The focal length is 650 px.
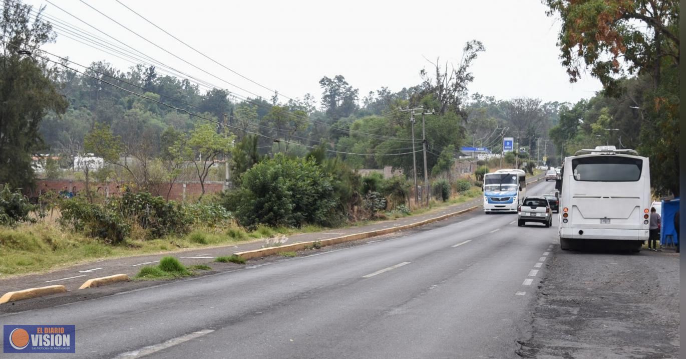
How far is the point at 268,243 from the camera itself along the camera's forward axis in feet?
69.2

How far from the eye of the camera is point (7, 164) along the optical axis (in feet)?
162

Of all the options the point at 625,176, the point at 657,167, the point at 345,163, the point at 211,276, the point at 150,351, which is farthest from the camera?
the point at 345,163

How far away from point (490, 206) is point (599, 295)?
41.3 metres

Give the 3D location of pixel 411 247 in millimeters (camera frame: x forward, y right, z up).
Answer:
(23594, 2494, -2475)

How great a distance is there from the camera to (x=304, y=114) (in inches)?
2928

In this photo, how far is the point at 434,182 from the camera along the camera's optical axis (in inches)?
2761

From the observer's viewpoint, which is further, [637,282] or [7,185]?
[7,185]

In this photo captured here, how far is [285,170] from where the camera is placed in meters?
30.5

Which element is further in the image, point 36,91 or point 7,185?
point 36,91

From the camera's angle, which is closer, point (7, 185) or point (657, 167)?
point (7, 185)

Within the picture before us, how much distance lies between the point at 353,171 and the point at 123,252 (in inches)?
828

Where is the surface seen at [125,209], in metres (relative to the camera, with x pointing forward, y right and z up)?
(20.39, -6.86, -0.96)

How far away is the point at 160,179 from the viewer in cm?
4481

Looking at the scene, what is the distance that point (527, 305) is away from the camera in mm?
10891

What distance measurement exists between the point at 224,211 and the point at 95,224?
27.8ft

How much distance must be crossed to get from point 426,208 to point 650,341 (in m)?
48.0

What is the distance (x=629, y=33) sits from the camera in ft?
84.7

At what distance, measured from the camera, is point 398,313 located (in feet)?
32.0

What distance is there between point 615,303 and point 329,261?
8155mm

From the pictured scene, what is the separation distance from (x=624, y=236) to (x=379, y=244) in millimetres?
8866

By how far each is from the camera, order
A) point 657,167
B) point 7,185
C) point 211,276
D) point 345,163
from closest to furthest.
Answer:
point 211,276 < point 7,185 < point 657,167 < point 345,163

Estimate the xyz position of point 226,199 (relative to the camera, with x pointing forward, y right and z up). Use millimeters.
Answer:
(30609, -5510, -960)
